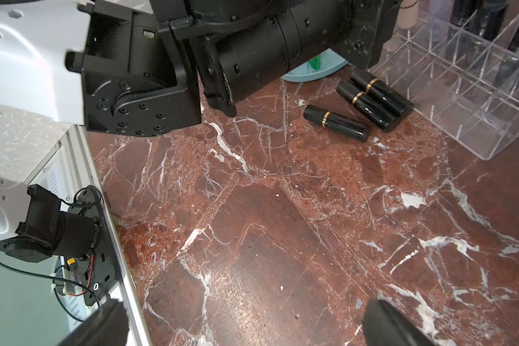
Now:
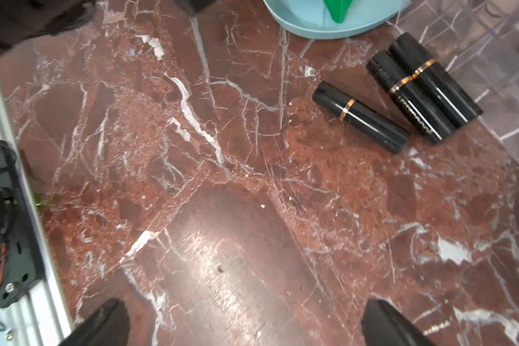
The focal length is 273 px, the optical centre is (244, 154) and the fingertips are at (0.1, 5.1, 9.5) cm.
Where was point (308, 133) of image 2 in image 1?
[304, 141]
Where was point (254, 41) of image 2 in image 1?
[263, 90]
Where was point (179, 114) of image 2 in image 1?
[215, 145]
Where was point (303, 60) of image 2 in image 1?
[297, 96]
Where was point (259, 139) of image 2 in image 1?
[271, 151]
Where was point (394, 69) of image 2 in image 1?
[353, 89]
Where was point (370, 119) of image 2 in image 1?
[341, 121]
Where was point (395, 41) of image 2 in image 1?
[352, 72]
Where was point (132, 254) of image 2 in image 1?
[186, 248]
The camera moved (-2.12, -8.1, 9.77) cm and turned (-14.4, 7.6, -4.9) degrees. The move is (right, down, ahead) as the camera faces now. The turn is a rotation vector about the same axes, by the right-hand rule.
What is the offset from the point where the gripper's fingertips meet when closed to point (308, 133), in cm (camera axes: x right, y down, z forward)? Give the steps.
Match in image 1: (304, 141)
Lens distortion: small
Corrected for the turn = (304, 141) rotated by (14.4, -7.6, 4.9) degrees = (272, 75)
Parallax in y = 75 - 133 = -58 px
Pixels from centre = 75 - 154 = -79 px
Depth = (focal length * move down - pixels from centre * move ahead) / parallax = (273 * (-8.1) - (-79) * 9.77) / (-58) = (-2211.3 - (-771.83)) / (-58) = -1439.47 / (-58) = 24.8 cm
Right of the camera = (x - centre x) * depth / focal length = (308 - 244) * 24.8 / 273 = 5.8 cm
Down from the camera = (y - centre y) * depth / focal length = (133 - 154) * 24.8 / 273 = -1.9 cm
From the fingertips = (right, down, depth) - fingertips = (5.8, -1.9, 24.8) - (0.1, 5.1, 9.5) = (5.7, -7.0, 15.3) cm
Between the fingers? no
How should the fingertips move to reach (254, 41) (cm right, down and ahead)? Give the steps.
Match in image 1: (263, 90)
Lens distortion: small
Corrected for the turn = (263, 90) rotated by (14.4, -7.6, 4.9) degrees = (236, 12)
Parallax in y = 12 - 41 = -29 px
Pixels from centre = 12 - 154 = -142 px
Depth = (focal length * move down - pixels from centre * move ahead) / parallax = (273 * (-8.1) - (-142) * 9.77) / (-29) = (-2211.3 - (-1387.34)) / (-29) = -823.96 / (-29) = 28.4 cm
Right of the camera ≈ 1.0 cm
Down from the camera ≈ -10.9 cm
From the fingertips = (right, down, depth) - fingertips = (1.0, -10.9, 28.4) - (0.1, 5.1, 9.5) = (0.9, -16.0, 18.9) cm
Between the fingers? no
